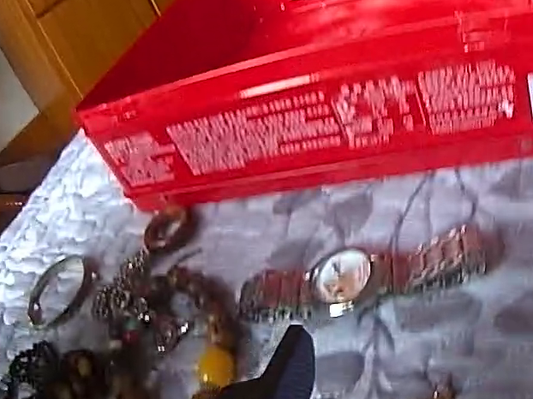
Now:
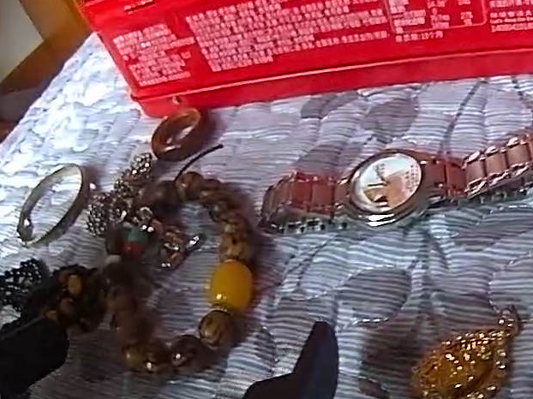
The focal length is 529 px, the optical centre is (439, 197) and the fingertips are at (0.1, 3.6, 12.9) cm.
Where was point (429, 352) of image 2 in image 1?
out of view
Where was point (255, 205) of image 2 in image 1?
[234, 296]
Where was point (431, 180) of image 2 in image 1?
[379, 273]
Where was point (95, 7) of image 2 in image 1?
[87, 116]
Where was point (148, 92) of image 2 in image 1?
[139, 191]
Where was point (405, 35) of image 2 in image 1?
[356, 140]
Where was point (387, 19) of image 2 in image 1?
[339, 127]
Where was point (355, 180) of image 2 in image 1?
[316, 275]
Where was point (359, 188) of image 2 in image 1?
[320, 283]
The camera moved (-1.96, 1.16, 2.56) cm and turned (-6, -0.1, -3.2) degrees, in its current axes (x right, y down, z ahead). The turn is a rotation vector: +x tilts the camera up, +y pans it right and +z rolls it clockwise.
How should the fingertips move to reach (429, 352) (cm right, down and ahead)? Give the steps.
Match in image 1: out of view, so can't triangulate
Estimated depth ≈ 13.3 cm
Right of the camera = (x − centre x) × depth ÷ focal length = (429 − 439) × 13.3 ÷ 529 = -0.3 cm
Down from the camera = (y − centre y) × depth ÷ focal length = (352 − 197) × 13.3 ÷ 529 = 3.9 cm
From the fingertips = (right, down, depth) − fingertips = (-0.3, 3.9, 13.3) − (0.1, 3.6, 12.9) = (-0.4, 0.3, 0.4) cm
Would the fingertips close on that exact spot? yes
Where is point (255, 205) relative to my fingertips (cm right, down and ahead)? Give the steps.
Match in image 1: (234, 296)
Lens distortion: too large to triangulate
Estimated depth ≈ 18.1 cm
Right of the camera ≈ -6.6 cm
Down from the camera ≈ 0.3 cm
From the fingertips = (right, down, depth) − fingertips = (-6.6, 0.3, 18.1) − (0.1, 3.6, 12.9) = (-6.7, -3.3, 5.2) cm
Would the fingertips close on that exact spot? no
